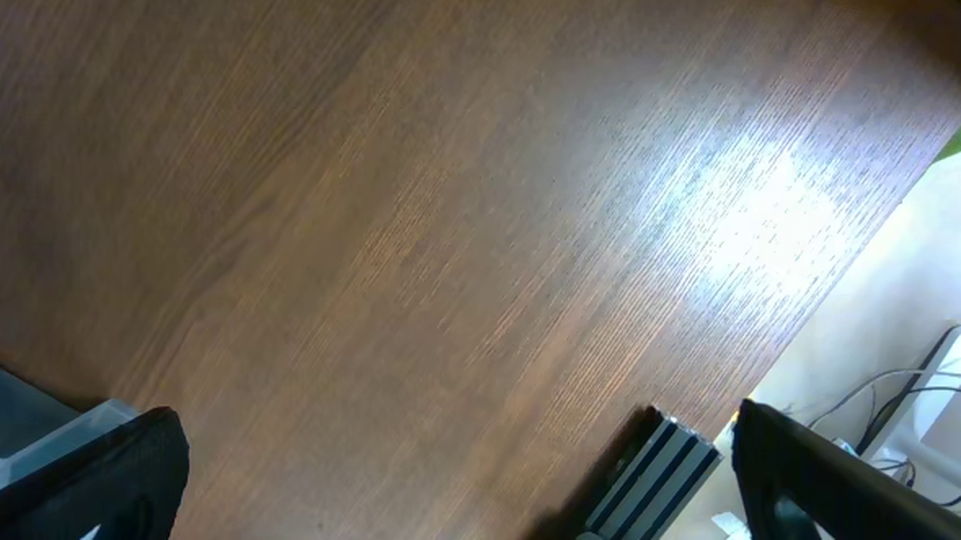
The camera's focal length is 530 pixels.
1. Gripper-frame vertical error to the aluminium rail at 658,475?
25.9 centimetres down.
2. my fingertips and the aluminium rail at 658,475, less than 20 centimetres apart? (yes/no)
No.
